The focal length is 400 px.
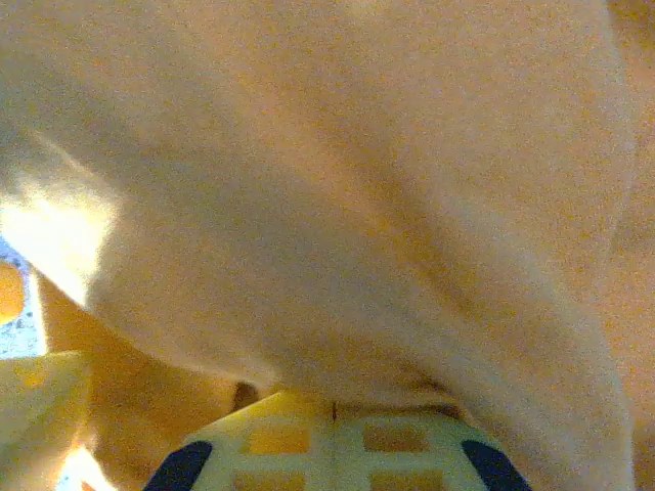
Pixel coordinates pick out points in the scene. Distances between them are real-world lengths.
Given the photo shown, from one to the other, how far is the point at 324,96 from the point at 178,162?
0.031 m

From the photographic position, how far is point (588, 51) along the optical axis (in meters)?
0.088

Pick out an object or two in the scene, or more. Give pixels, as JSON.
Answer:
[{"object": "t-shirt", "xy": [338, 204]}]

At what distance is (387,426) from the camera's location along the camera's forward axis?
0.233ft

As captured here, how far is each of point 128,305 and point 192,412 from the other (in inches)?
1.42

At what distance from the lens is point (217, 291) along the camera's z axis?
75mm

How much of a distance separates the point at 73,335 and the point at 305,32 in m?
0.088

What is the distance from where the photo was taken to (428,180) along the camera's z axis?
0.267 ft

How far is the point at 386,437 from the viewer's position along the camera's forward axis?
0.232ft

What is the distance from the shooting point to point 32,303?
12.0 cm

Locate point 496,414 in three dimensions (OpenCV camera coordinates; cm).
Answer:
(3.1, 3.1, 7.4)

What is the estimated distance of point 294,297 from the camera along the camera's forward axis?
0.244 feet

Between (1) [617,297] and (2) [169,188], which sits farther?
(1) [617,297]

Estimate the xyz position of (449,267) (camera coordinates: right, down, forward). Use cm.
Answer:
(2.5, 0.4, 8.2)

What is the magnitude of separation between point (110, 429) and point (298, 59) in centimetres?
9.5

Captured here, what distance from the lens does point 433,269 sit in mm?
84

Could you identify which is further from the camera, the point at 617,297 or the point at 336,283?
the point at 617,297

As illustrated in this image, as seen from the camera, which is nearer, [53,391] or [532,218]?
[53,391]
